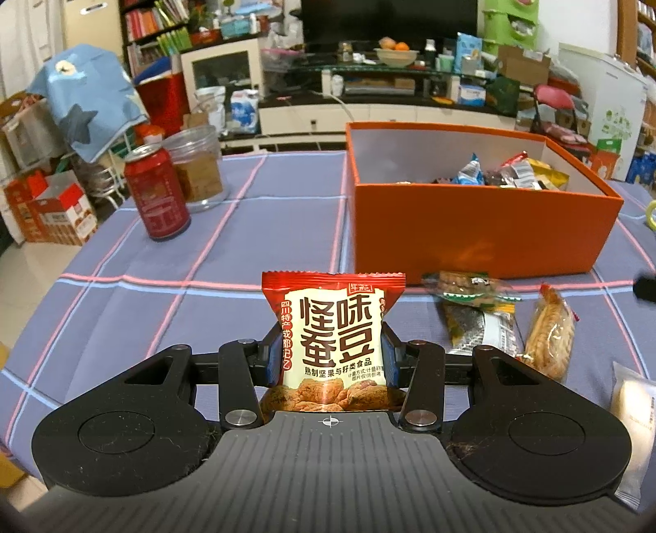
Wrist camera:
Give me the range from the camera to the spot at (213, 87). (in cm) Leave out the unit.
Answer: 142.5
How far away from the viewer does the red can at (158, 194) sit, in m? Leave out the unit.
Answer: 0.313
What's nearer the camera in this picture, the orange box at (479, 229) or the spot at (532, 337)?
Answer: spot at (532, 337)
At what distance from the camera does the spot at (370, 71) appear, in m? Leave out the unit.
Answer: 1.409
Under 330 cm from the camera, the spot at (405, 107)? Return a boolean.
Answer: true
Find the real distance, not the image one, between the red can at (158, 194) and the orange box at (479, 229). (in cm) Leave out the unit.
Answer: 34.0
